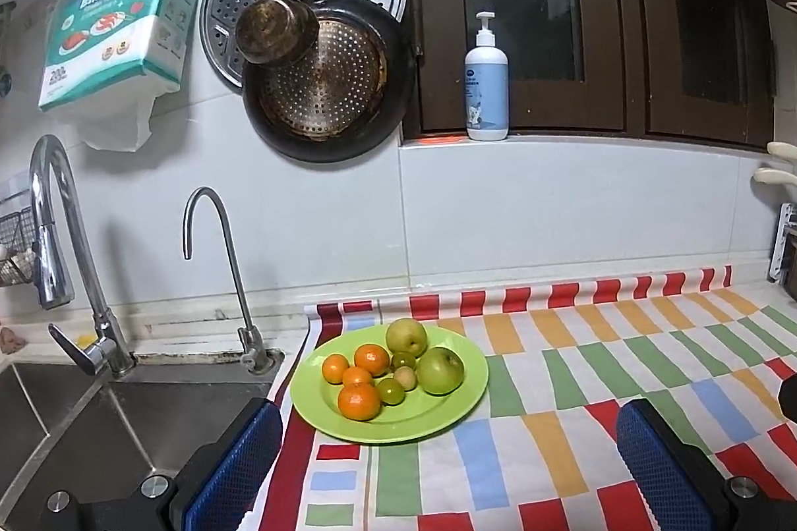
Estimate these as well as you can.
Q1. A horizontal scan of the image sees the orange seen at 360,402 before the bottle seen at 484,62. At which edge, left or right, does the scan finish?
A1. right

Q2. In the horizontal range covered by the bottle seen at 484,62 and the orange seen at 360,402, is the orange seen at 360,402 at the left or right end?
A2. left

